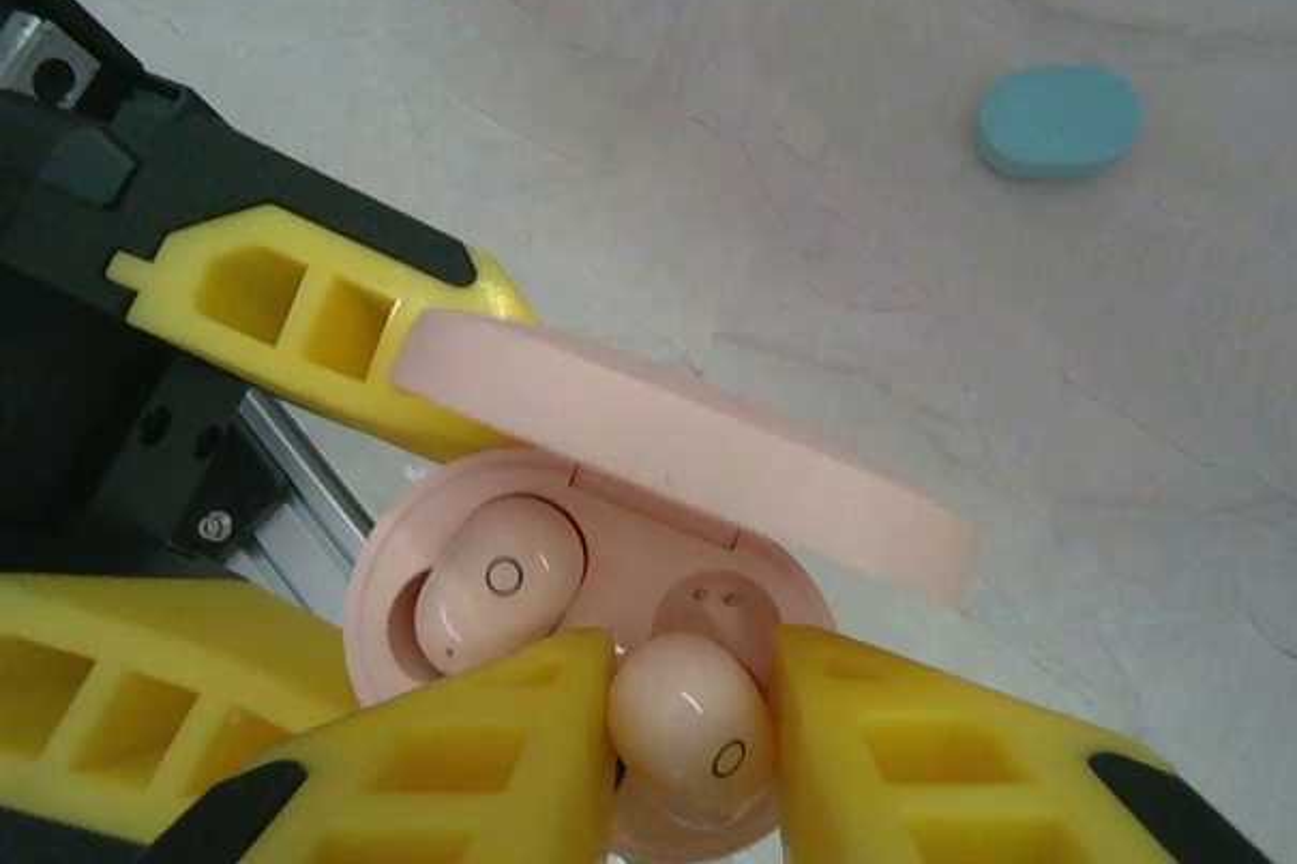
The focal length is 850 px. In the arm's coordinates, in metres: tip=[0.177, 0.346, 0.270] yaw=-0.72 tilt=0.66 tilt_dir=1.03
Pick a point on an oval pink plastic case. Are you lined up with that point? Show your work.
Oval pink plastic case: pixel (678, 479)
Where the gripper would land, going straight down: (689, 670)
Error right in the image ≈ 0.003 m
Error up in the image ≈ 0.019 m
Image right, in the arm's axes = (cos(yaw), sin(yaw)) = (cos(-0.72), sin(-0.72)) = (0.752, -0.659)
Image up, in the arm's axes = (-sin(yaw), cos(yaw)) = (0.659, 0.752)
Move = error right * image right + error up * image up = 0.003 * (0.752, -0.659) + 0.019 * (0.659, 0.752) = (0.015, 0.012) m
Target = tip + move = (0.177, 0.346) + (0.015, 0.012) = (0.192, 0.358) m
Distance to move = sqrt(0.015^2 + 0.012^2) = 0.019 m
Lined up (within 0.02 m)? 0.019 < 0.02, so yes
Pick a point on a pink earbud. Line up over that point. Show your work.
Pink earbud: pixel (507, 575)
Where the gripper would land, going straight down: (689, 670)
Error right in the image ≈ -0.018 m
Error up in the image ≈ 0.010 m
Image right, in the arm's axes = (cos(yaw), sin(yaw)) = (cos(-0.72), sin(-0.72)) = (0.752, -0.659)
Image up, in the arm's axes = (-sin(yaw), cos(yaw)) = (0.659, 0.752)
Move = error right * image right + error up * image up = -0.018 * (0.752, -0.659) + 0.010 * (0.659, 0.752) = (-0.007, 0.019) m
Target = tip + move = (0.177, 0.346) + (-0.007, 0.019) = (0.170, 0.365) m
Distance to move = sqrt((-0.007)^2 + 0.019^2) = 0.02025 m
Already lined up (within 0.02 m)? 0.02025 >= 0.02, so no
